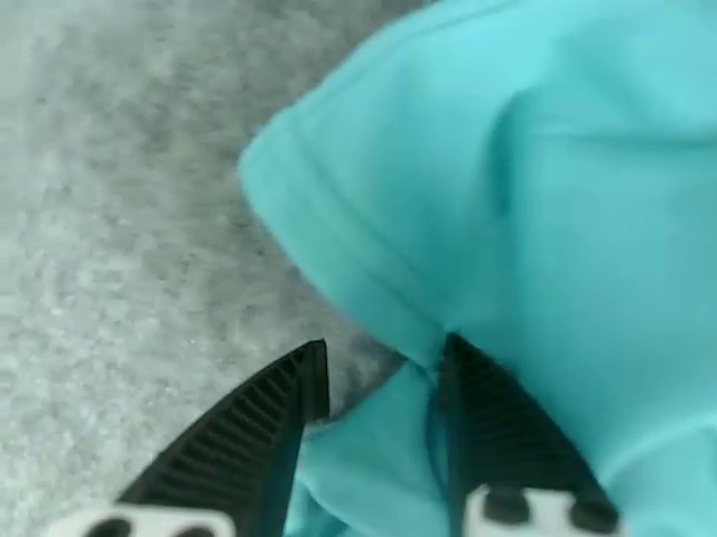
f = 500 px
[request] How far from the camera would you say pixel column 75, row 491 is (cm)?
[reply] Roughly 15.2 cm.
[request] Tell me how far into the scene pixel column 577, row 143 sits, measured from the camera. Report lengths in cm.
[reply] It's roughly 10.2 cm from the lens.
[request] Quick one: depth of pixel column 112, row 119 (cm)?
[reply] 12.9 cm, roughly.
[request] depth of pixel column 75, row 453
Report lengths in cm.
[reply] I'd say 14.9 cm.
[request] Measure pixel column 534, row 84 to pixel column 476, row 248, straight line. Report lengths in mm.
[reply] Somewhere around 36 mm.
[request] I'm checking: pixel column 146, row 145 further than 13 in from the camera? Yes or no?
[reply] No
